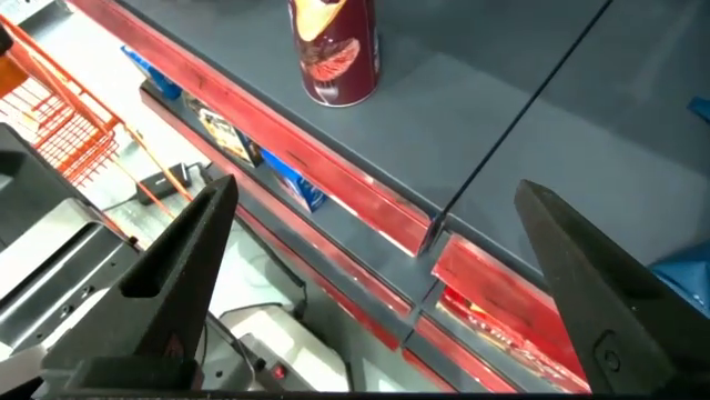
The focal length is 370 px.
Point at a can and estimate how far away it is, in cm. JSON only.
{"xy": [334, 28], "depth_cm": 23.1}
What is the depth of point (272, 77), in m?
0.335
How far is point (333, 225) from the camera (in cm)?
74.3
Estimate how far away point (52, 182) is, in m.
0.453
